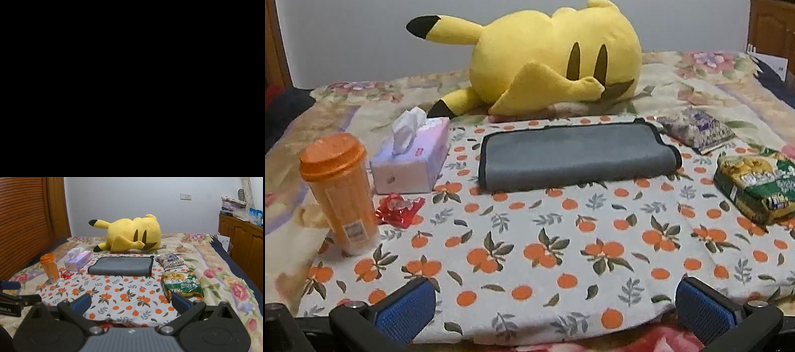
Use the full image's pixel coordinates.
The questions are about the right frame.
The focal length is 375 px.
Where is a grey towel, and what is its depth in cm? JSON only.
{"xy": [574, 159], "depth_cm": 56.0}
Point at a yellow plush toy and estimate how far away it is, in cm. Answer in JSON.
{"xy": [549, 63], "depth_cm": 75.5}
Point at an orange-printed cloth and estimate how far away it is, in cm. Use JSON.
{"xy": [555, 249], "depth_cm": 42.8}
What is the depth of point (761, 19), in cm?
167.4
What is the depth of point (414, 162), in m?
0.500
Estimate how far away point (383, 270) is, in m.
0.393
